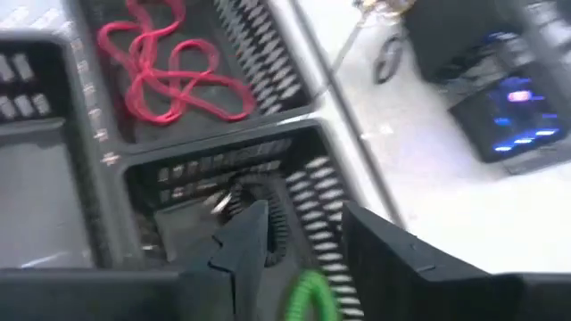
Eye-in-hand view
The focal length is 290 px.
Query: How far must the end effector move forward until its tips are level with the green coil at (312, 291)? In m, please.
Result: 0.040 m
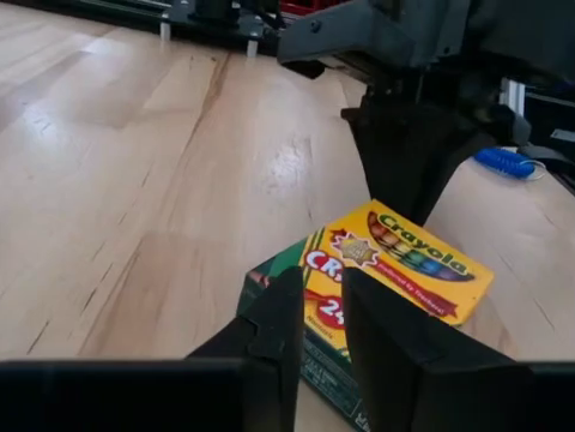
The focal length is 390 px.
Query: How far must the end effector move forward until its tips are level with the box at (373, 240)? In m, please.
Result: 0.074 m
